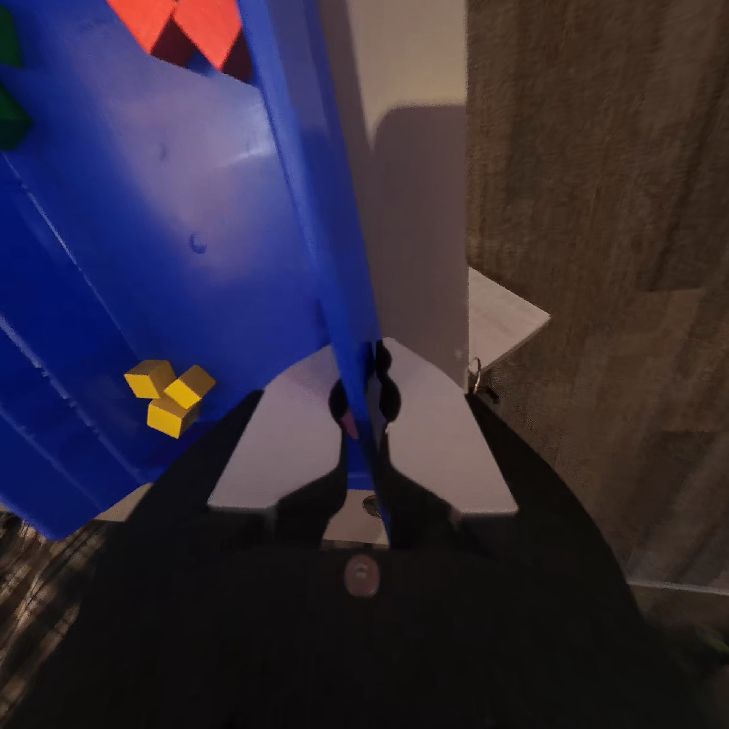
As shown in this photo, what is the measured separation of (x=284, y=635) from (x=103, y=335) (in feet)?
0.780

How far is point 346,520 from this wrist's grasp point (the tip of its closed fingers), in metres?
0.230

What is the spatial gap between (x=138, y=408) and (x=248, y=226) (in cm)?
16.2

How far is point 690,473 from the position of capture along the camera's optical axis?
42.91 inches

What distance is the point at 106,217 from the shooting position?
173mm

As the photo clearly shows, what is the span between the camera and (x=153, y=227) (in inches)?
6.72

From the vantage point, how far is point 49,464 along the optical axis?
179mm

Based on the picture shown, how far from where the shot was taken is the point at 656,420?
100.5cm

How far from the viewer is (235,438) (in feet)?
0.256

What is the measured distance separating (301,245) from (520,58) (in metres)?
0.807

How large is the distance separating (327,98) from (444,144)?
0.052m

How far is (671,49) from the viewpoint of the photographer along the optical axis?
22.90 inches

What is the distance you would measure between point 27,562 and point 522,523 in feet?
2.261

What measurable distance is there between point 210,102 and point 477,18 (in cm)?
79.2

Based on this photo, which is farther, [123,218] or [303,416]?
[123,218]

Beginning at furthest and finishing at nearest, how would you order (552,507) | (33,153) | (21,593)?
(21,593) → (33,153) → (552,507)

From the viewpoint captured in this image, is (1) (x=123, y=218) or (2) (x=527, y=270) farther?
(2) (x=527, y=270)

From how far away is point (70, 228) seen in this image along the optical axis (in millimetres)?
180

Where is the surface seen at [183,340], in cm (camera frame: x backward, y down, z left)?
(-20.9, -1.6, 12.3)

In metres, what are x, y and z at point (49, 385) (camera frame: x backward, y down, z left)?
(-0.180, 0.012, 0.185)

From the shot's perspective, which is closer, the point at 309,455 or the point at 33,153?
the point at 309,455

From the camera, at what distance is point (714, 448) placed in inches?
40.17

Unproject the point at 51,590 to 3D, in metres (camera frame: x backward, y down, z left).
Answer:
(-0.415, 0.307, 0.424)

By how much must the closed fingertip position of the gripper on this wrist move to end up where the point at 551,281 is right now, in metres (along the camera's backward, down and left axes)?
(-0.693, -0.218, -0.513)

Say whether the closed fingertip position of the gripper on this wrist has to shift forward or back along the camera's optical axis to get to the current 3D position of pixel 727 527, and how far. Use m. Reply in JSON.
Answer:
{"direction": "forward", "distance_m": 1.051}

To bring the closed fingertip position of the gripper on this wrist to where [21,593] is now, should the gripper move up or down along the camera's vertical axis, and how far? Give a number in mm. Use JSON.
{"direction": "down", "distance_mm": 323}

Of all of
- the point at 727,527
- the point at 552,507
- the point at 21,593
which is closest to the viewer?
the point at 552,507
